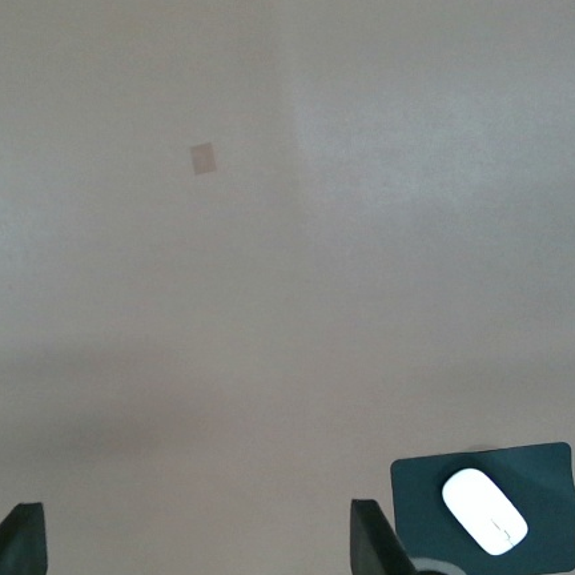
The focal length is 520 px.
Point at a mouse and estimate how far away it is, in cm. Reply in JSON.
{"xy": [473, 497], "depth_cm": 56.5}
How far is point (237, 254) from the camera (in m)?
0.553
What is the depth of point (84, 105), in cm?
53.3
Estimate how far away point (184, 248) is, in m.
0.553
